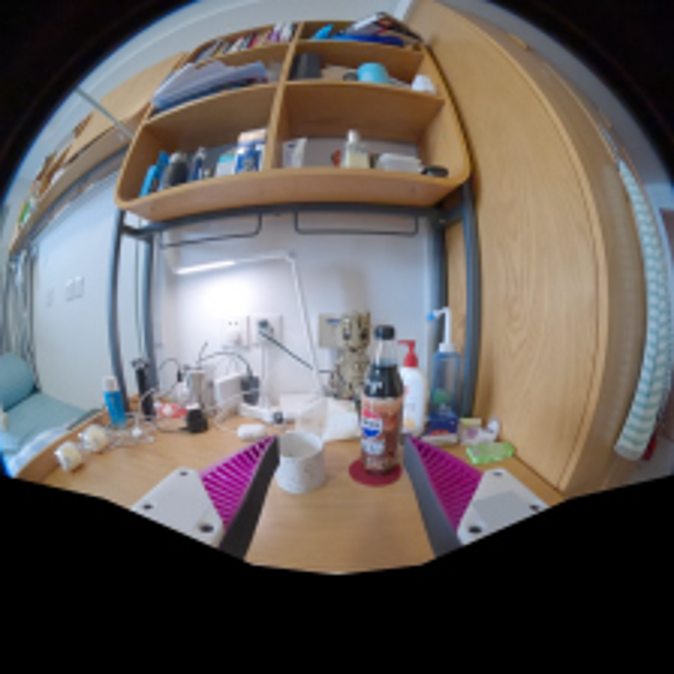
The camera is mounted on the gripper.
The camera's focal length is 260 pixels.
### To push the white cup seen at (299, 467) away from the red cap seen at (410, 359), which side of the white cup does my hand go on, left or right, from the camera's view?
right

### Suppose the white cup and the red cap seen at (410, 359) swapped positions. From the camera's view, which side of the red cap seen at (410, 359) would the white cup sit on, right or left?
right

